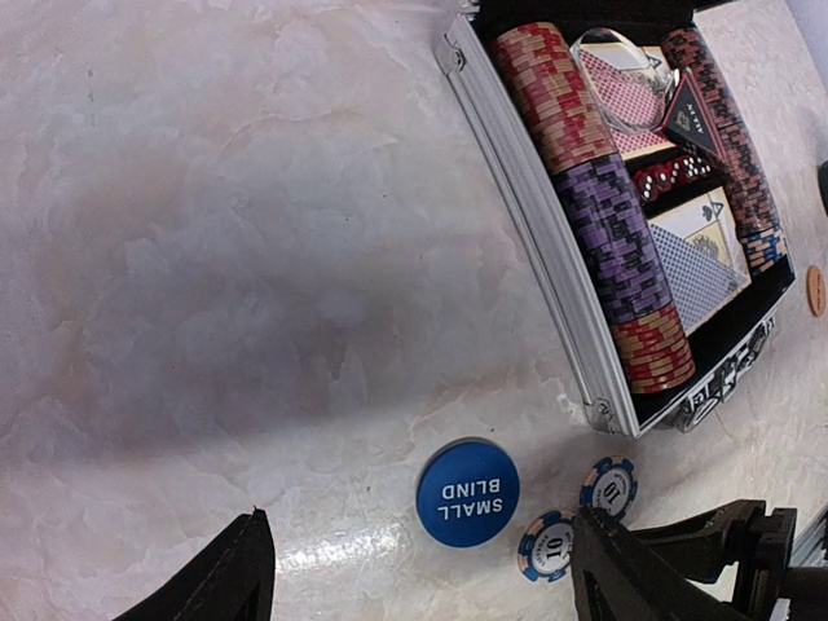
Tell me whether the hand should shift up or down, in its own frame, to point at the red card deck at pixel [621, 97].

up

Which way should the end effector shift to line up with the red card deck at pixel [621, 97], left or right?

right

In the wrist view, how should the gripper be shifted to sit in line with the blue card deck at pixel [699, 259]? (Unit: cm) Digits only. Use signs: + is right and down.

[15.5, -1.8]

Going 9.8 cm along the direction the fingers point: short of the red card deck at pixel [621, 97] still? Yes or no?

Yes

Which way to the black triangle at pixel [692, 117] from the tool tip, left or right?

right

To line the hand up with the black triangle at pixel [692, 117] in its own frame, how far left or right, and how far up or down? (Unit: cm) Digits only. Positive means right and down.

[16.4, -9.4]

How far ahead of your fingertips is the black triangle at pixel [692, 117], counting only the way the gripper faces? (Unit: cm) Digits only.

18.4

